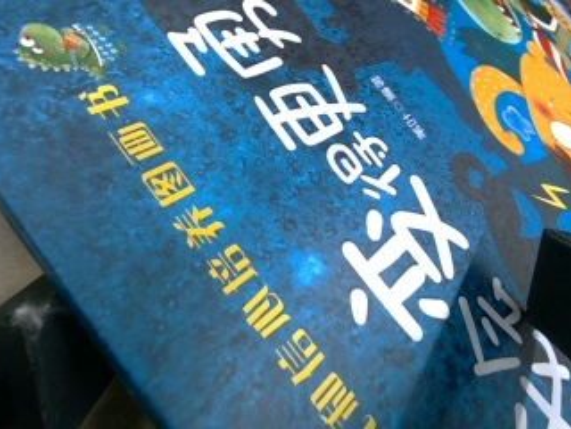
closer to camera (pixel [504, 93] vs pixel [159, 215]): pixel [159, 215]
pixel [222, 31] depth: 9.1cm
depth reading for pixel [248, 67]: 8.9cm
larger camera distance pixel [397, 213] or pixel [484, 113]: pixel [484, 113]
